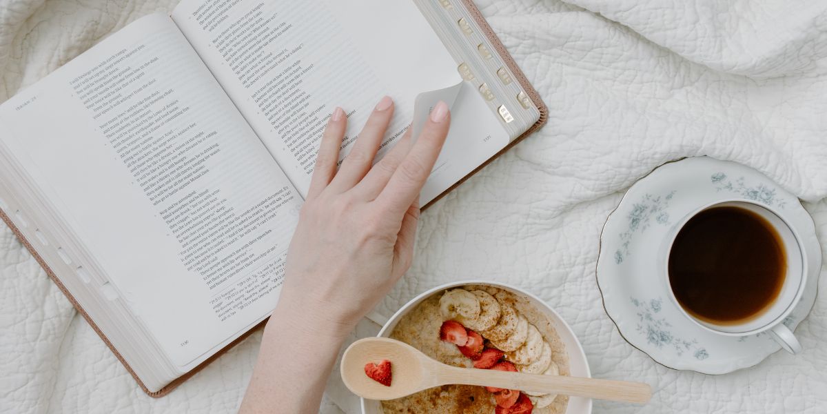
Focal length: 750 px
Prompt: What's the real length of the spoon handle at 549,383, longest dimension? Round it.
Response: Approximately 14 centimetres.

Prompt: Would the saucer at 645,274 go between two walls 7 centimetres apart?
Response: No.

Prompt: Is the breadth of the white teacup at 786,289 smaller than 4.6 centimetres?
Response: No.

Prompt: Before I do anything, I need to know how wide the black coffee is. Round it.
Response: Approximately 8 centimetres.

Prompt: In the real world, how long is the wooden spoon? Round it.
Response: Approximately 21 centimetres.

